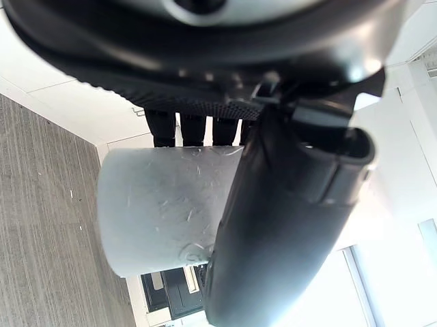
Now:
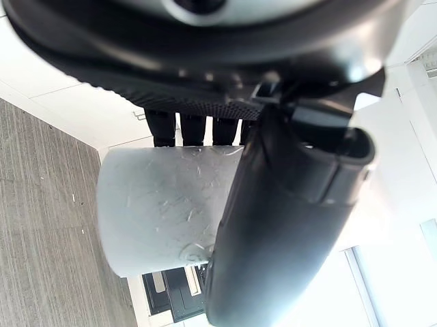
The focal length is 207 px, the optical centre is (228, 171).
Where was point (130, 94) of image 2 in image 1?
on the gripper
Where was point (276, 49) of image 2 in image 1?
on the gripper
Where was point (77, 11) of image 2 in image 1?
on the gripper
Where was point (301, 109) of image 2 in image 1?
on the gripper
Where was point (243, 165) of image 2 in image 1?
on the gripper
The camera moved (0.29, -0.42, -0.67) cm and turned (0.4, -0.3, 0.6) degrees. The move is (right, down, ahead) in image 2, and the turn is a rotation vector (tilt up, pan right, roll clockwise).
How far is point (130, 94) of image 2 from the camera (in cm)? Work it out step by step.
In image 1: it moves with the camera, so can't triangulate
Depth ~ 6.9 cm
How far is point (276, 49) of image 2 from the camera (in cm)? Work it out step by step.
In image 1: it moves with the camera, so can't triangulate
Depth ~ 4.5 cm
